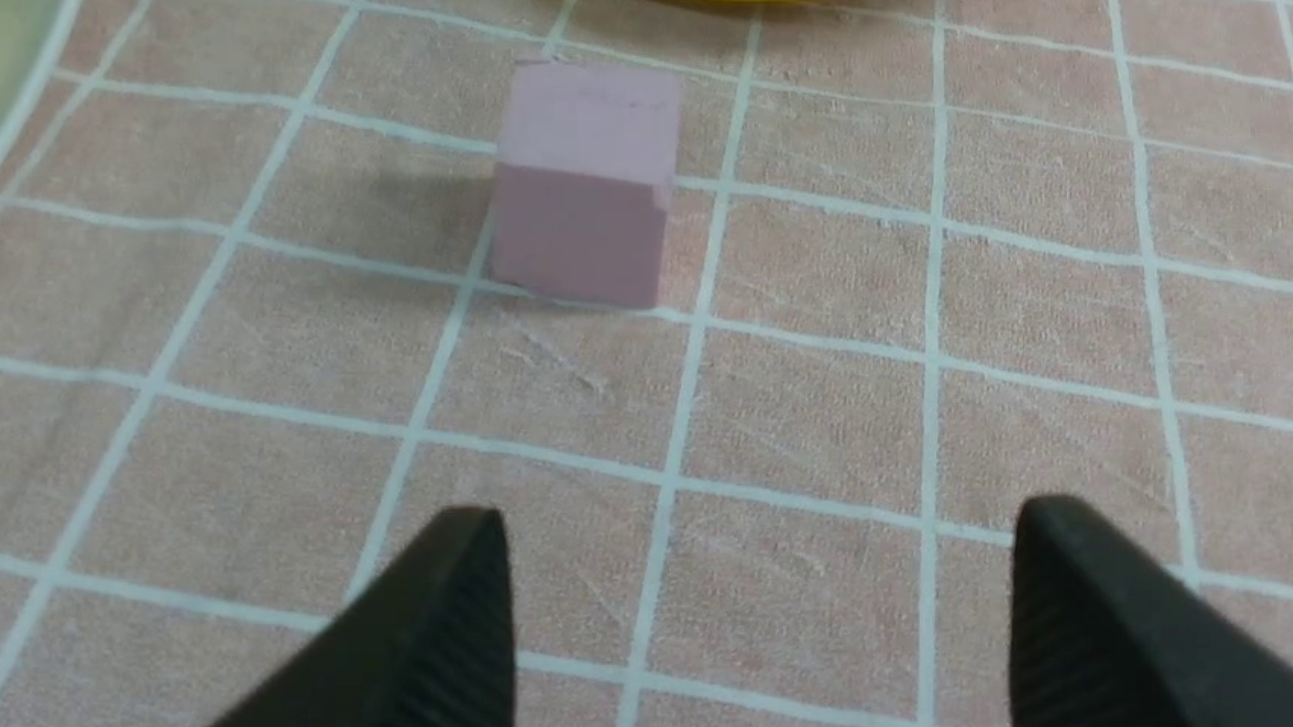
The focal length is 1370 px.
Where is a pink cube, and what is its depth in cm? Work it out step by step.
Position in the image: (585, 172)
Endpoints: (569, 300), (598, 68)
Apparent span = √((598 - 569)² + (300 - 68)²) = 234 px
Real span ≈ 4.8 cm
Distance from the camera = focal length × real span / apparent span = 1370 × 4.8 / 234 = 28.1 cm
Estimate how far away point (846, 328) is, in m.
0.285
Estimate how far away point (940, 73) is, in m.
0.351
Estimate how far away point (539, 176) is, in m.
0.260
